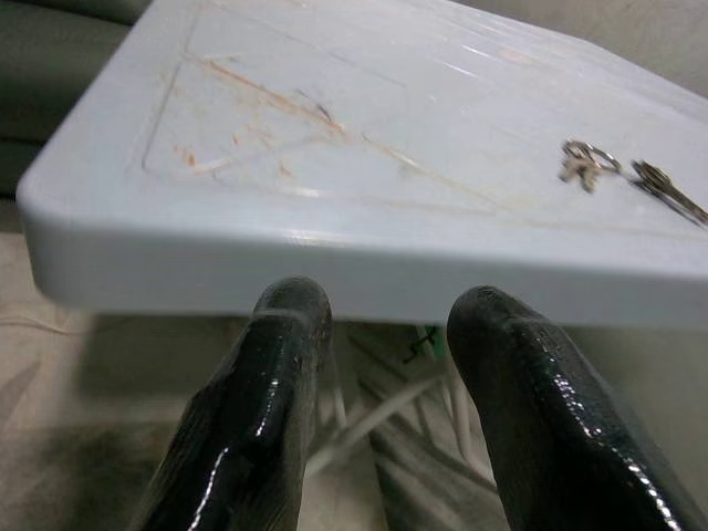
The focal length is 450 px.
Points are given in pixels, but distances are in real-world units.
What is the distance between the spot at x=538, y=254 and the spot at x=582, y=108, measured point to point?
30 cm.

Roughly how far is the spot at x=239, y=342 from the spot at x=534, y=221 in the actual scene?
20 cm.

Which one's further back, the spot at x=538, y=254 or the spot at x=61, y=322?
The spot at x=61, y=322.

Could you tell me how far apart the spot at x=290, y=87 and the spot at x=61, y=322 really are?
90 cm.

What is the distance between the camera and the spot at x=239, y=342?
7 cm.

i need the depth for the spot at x=472, y=503
86 cm.

How far into the scene is the spot at x=582, y=108, counting from the camera?
44 cm.

